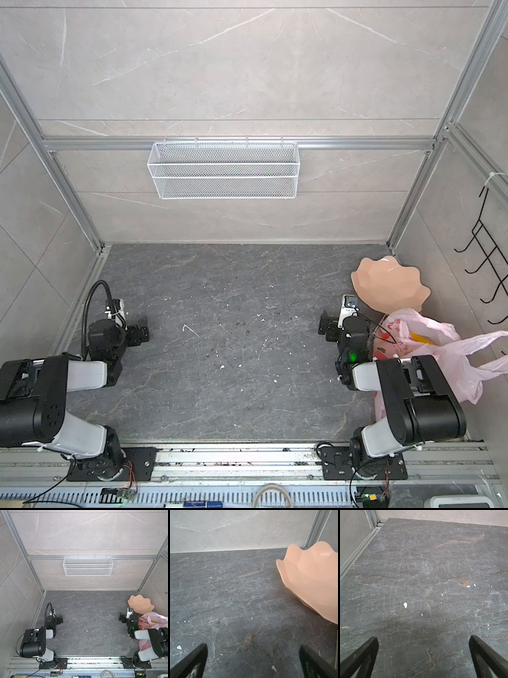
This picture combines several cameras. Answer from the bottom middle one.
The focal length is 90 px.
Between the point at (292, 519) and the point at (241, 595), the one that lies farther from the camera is the point at (292, 519).
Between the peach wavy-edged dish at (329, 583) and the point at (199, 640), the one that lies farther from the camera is the peach wavy-edged dish at (329, 583).
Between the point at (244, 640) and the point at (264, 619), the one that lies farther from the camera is the point at (264, 619).
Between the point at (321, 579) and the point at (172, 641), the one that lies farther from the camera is the point at (321, 579).
